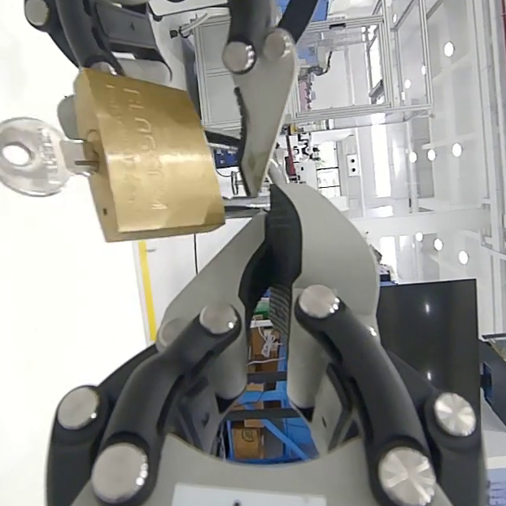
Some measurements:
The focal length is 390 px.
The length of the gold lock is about 52 mm.
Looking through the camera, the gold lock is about 110 mm away.
